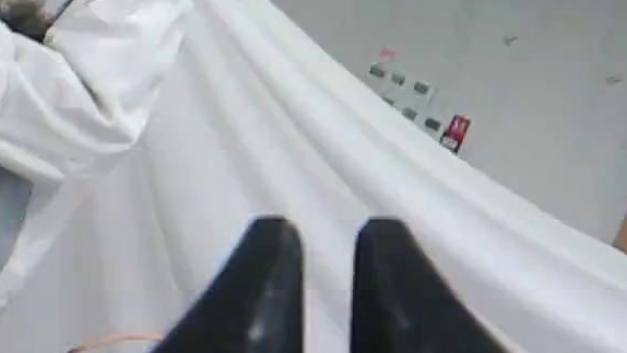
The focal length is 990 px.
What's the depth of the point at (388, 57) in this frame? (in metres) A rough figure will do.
5.00
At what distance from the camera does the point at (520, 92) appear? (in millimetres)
4637
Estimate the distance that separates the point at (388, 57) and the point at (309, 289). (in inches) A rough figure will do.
152
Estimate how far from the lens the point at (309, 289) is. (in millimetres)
1234
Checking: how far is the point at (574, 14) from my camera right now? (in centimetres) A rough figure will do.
457
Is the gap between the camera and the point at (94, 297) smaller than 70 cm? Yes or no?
no
